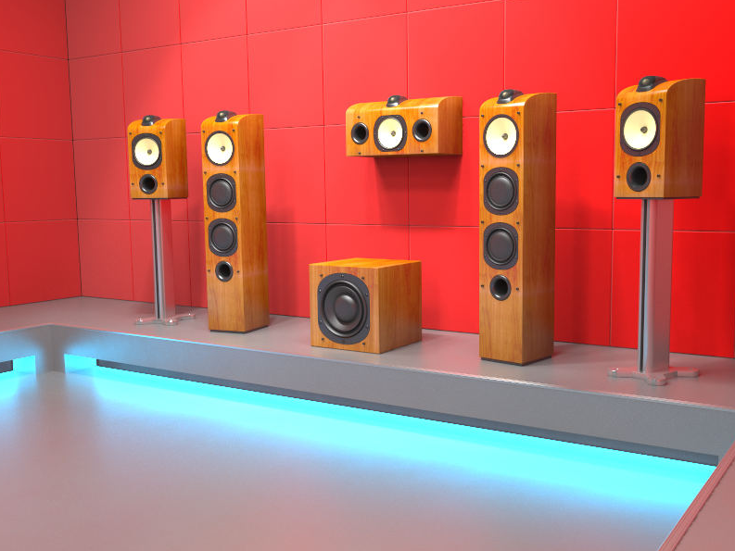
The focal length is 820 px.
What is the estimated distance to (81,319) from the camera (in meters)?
4.44

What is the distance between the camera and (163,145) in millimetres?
4124

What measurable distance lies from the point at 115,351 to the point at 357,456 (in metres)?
1.70

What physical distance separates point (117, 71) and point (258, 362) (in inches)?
95.1

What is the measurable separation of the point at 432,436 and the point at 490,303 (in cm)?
56

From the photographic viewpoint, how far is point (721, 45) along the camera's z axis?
3.10 m

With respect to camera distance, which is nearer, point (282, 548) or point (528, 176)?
point (282, 548)

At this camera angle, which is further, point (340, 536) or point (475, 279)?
point (475, 279)

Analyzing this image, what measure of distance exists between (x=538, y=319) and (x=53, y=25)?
12.1 feet

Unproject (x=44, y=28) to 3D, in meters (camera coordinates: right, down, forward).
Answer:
(-1.97, -1.51, 5.13)

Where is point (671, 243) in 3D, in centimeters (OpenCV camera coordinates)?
(108, -12, 288)

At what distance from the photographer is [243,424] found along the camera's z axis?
3.30 meters

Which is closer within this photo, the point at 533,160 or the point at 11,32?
the point at 533,160

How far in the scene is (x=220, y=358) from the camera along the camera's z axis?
12.0 feet

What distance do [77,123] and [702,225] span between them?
3849 mm

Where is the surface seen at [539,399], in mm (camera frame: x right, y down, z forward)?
(596, 430, 2816)

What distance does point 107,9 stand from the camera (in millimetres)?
5023

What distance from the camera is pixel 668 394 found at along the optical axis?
8.74 ft

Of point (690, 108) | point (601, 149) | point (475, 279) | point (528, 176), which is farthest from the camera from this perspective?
point (475, 279)

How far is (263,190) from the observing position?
4.04 metres

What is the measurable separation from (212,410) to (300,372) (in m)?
0.43

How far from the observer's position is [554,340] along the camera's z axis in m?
3.60

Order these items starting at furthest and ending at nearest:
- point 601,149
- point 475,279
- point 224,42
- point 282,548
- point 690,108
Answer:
point 224,42, point 475,279, point 601,149, point 690,108, point 282,548
